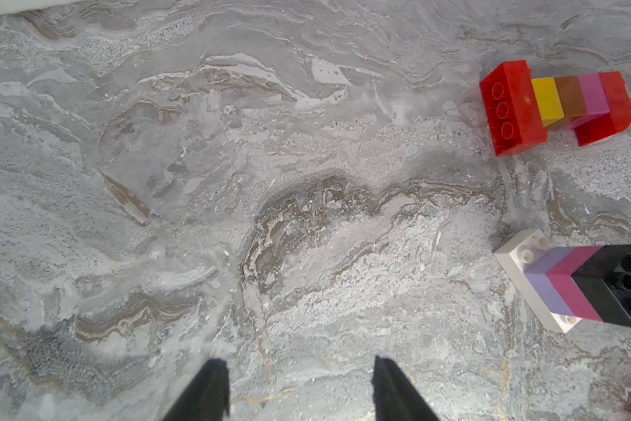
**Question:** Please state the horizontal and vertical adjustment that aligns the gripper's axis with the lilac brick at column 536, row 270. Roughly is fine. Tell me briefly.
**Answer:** You'd move 7 inches to the right and 2 inches down.

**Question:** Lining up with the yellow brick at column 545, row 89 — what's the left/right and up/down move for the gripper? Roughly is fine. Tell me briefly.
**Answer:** It needs 7 inches to the right and 2 inches up.

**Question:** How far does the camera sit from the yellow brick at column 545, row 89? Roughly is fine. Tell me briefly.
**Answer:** I'd say 10 inches.

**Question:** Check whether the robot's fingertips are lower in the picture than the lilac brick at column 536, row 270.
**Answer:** Yes.

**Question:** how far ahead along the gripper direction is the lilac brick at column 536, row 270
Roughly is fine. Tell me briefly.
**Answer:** About 5 inches along the axis.

